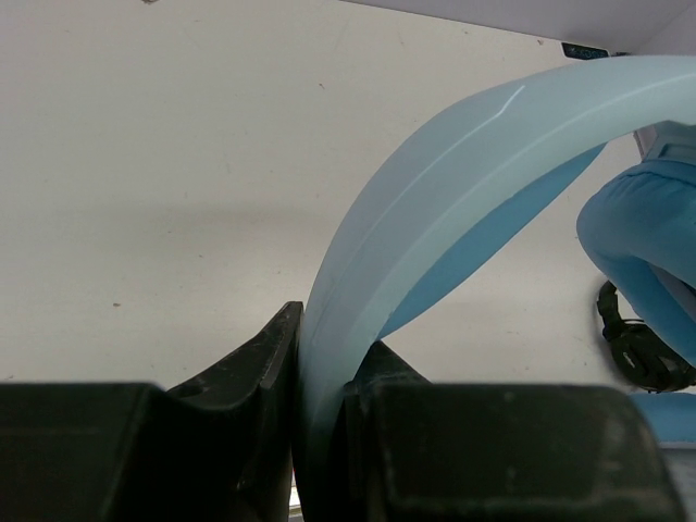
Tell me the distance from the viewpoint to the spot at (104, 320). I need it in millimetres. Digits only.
466

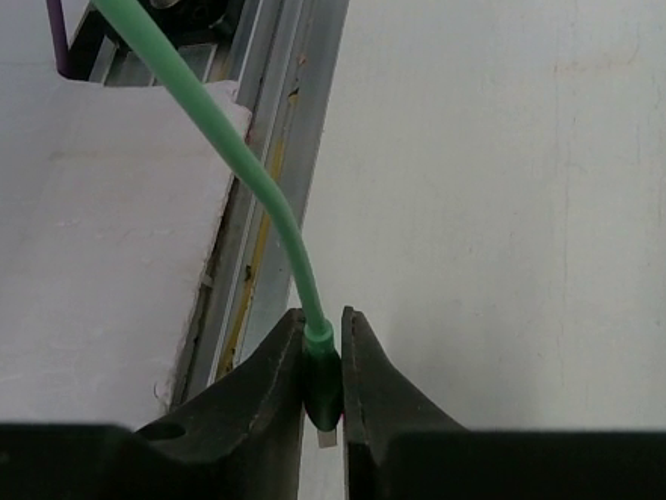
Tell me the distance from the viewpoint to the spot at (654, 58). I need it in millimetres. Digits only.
204

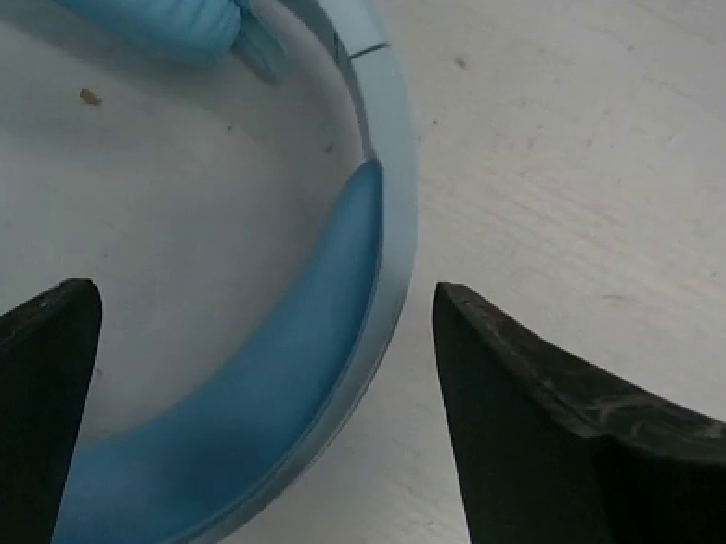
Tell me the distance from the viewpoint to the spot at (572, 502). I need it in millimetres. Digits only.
81

